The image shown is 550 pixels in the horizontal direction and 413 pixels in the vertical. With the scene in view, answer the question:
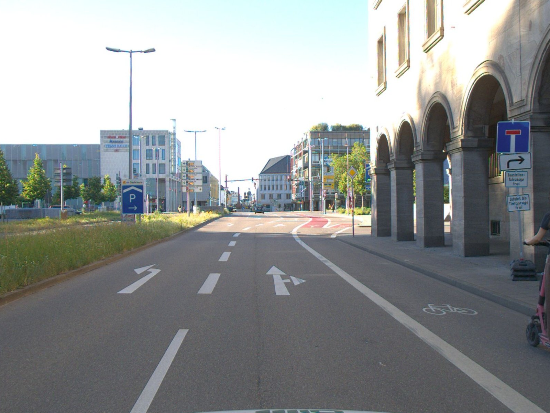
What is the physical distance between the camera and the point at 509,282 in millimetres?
10485

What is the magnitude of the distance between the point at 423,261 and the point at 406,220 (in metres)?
8.22

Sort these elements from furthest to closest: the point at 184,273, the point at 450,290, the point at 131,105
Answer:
the point at 131,105, the point at 184,273, the point at 450,290

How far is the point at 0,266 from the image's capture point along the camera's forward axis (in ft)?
30.6

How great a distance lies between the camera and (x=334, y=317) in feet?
25.7

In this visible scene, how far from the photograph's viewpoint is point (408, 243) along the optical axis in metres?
20.7

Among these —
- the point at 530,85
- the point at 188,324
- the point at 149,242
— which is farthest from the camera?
the point at 149,242

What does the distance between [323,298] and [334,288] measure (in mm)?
1274

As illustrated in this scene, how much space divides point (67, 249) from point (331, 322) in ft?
26.3

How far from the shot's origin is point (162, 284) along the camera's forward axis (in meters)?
11.0

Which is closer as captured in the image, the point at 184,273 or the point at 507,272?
the point at 507,272

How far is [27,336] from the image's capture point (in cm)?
649

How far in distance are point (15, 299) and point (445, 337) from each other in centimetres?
657

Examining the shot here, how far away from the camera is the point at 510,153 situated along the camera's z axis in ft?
34.6

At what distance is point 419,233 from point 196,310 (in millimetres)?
12918

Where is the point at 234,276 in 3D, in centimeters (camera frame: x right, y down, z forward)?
(-88, 148, 1225)

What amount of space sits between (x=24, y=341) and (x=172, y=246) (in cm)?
1479

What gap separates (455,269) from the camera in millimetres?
12575

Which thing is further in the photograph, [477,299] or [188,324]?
[477,299]

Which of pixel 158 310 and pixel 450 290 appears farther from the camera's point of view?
pixel 450 290

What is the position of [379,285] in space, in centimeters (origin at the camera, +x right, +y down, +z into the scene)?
(209, 150, 1113)

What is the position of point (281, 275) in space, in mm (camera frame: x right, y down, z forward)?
(152, 1485, 12486)

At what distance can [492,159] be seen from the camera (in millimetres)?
14704
